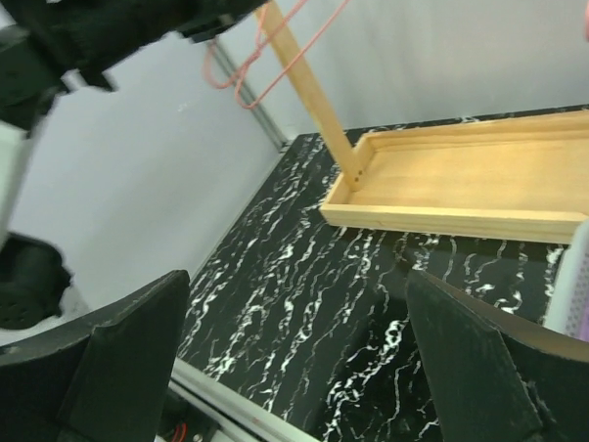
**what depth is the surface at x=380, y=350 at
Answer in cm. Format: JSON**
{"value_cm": 57}

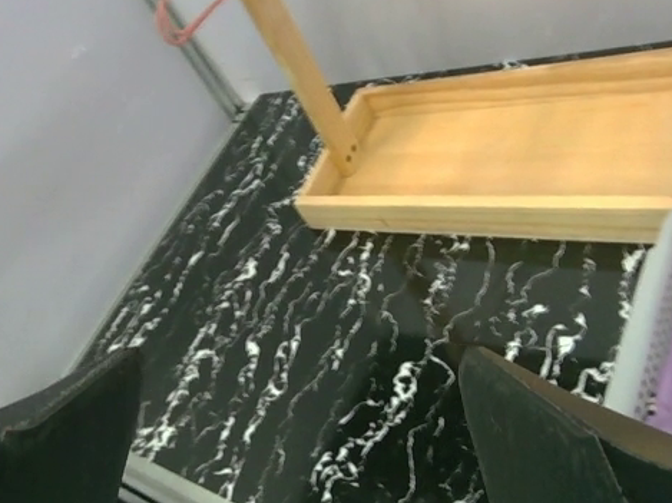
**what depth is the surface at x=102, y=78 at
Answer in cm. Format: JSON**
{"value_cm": 94}

